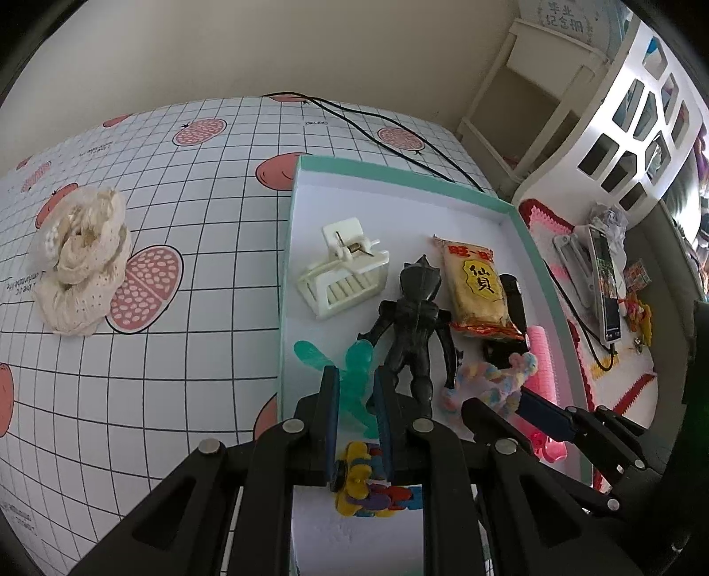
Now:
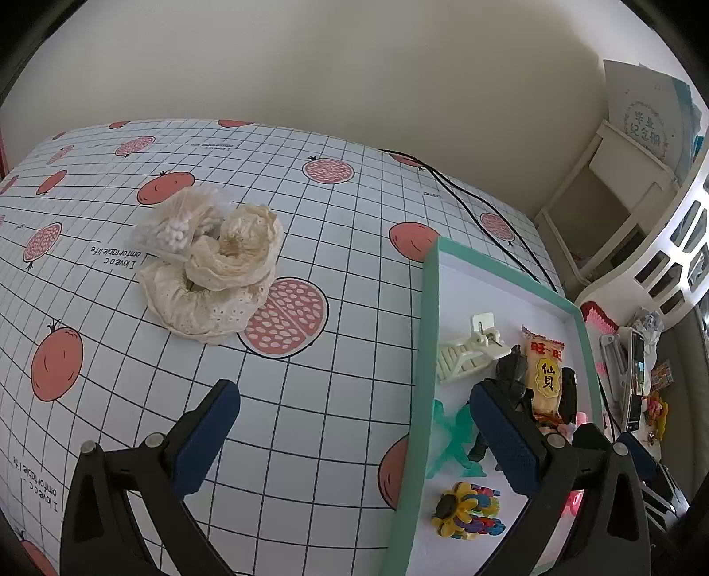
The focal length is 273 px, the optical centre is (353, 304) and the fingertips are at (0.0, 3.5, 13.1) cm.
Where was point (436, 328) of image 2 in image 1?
[288, 254]
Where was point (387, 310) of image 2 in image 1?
[247, 250]
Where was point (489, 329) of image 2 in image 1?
[354, 239]
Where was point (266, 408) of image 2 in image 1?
[133, 386]
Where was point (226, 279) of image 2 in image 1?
[76, 269]
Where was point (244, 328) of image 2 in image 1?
[109, 311]
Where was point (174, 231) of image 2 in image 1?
[47, 242]
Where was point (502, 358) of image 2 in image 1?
[401, 273]
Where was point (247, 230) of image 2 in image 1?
[95, 216]
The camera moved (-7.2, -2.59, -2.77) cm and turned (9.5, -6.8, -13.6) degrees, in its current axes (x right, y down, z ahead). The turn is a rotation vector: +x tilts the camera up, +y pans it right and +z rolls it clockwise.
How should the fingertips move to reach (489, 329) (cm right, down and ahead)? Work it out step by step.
Same point in image 1: (354, 239)
Lens distortion: too large to triangulate
Depth ≈ 17.3 cm
Right of the camera ≈ 9.5 cm
Down from the camera ≈ 1.7 cm
Offset = (right, down, depth) − fingertips = (9.5, 1.7, 17.3) − (0.0, 3.5, 13.1) = (9.5, -1.8, 4.2) cm
Is that point where the fingertips would close? no
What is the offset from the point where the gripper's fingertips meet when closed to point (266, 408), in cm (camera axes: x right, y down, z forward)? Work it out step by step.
Same point in image 1: (133, 386)
Lens distortion: too large to triangulate
Depth ≈ 15.2 cm
Right of the camera ≈ -5.3 cm
Down from the camera ≈ 6.3 cm
Offset = (right, down, depth) − fingertips = (-5.3, 6.3, 15.2) − (0.0, 3.5, 13.1) = (-5.3, 2.8, 2.1) cm
Is that point where the fingertips would close? no
